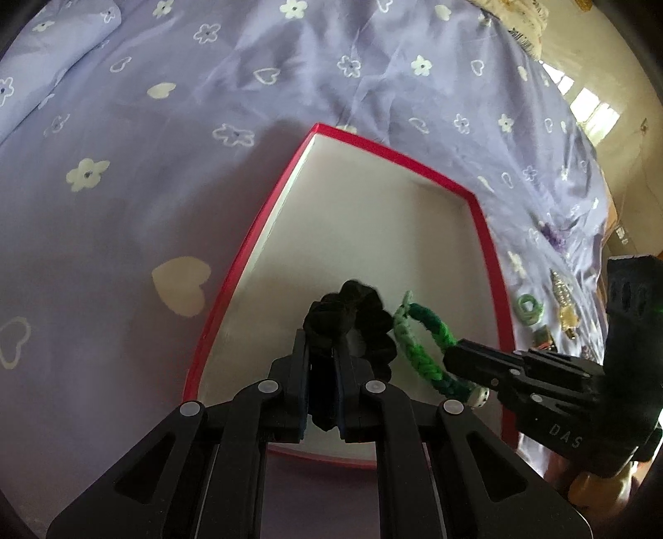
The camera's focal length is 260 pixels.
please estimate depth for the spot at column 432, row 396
14.3 cm
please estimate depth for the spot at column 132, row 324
11.1 cm
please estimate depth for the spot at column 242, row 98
24.5 cm
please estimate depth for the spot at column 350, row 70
31.1 cm
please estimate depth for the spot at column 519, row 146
40.0 cm
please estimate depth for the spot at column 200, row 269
14.3 cm
